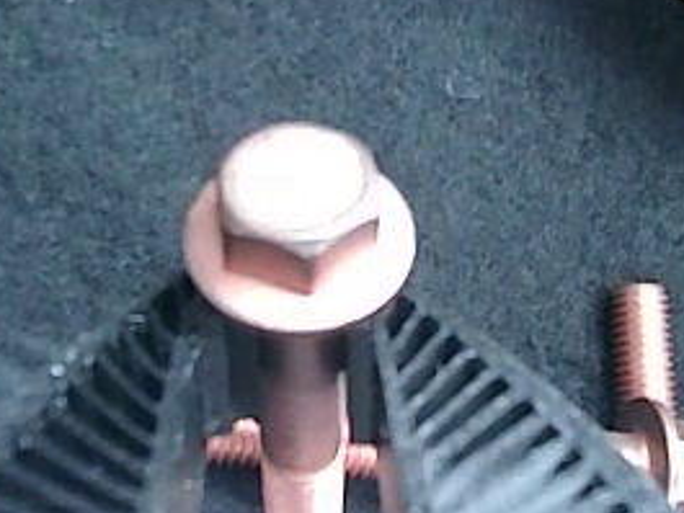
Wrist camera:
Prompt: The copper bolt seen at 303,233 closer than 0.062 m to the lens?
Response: No.

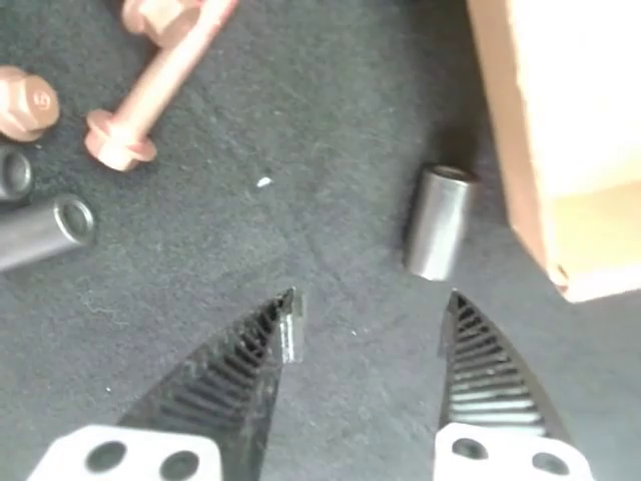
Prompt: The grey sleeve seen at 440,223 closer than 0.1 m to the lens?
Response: No.

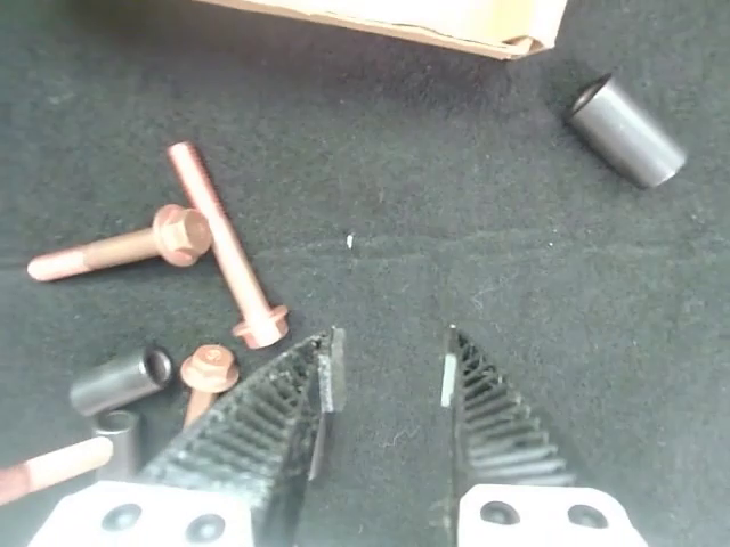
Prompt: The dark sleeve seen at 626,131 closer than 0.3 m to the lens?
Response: Yes.

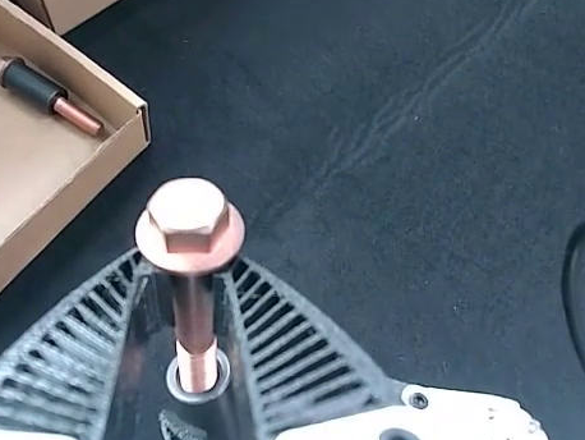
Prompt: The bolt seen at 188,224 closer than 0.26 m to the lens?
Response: Yes.

